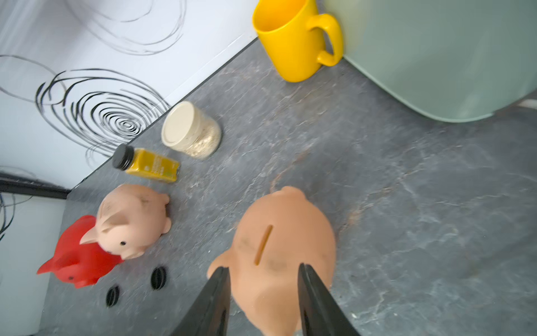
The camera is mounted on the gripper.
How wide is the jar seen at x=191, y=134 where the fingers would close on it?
Approximately 10.0cm.
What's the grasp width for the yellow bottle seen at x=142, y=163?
I'd put it at 4.6cm.
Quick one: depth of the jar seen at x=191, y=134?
It's about 30.2cm away.
